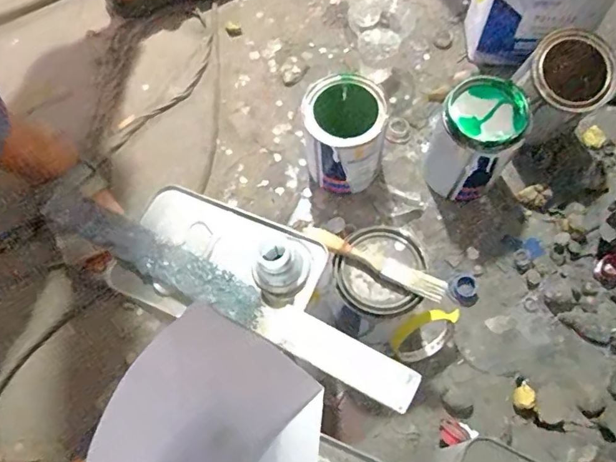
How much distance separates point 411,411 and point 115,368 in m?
0.397

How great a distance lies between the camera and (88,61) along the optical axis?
33.34 inches

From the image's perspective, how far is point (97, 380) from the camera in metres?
0.635

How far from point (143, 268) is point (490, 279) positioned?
46.7cm

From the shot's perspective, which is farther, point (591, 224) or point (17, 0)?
point (17, 0)

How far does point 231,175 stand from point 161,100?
18.6cm

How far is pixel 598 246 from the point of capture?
0.646 m

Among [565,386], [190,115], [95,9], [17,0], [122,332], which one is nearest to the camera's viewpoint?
[565,386]

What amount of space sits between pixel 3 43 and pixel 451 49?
765mm

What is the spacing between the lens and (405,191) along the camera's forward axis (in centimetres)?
69.9

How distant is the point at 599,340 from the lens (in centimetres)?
60.1

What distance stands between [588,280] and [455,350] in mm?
205

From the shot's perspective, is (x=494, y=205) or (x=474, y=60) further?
(x=474, y=60)

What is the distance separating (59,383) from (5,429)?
77 millimetres

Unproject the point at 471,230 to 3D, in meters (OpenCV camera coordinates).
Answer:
(0.232, 0.000, 0.678)

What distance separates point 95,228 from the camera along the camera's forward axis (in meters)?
0.412

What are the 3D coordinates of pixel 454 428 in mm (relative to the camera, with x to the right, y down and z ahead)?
(174, 233, 548)

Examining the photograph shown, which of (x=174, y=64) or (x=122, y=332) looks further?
(x=174, y=64)

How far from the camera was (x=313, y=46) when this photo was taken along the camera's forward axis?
82.2 cm

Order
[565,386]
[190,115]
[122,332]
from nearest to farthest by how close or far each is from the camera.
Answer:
[565,386] < [122,332] < [190,115]

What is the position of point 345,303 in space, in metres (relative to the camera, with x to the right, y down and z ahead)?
(0.041, 0.080, 0.517)

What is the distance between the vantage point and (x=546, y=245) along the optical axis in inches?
26.13

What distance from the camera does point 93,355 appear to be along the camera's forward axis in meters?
0.651
